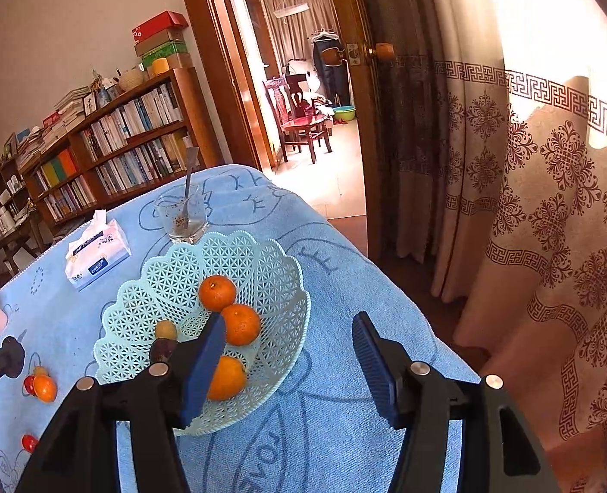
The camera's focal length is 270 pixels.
Relative to the camera, point (483, 218) sits at a depth of 695 millimeters.
Relative to the camera, point (279, 440) sits at a depth of 160 millimeters.
Relative to the camera, point (495, 140) sits at a depth of 549 millimeters.
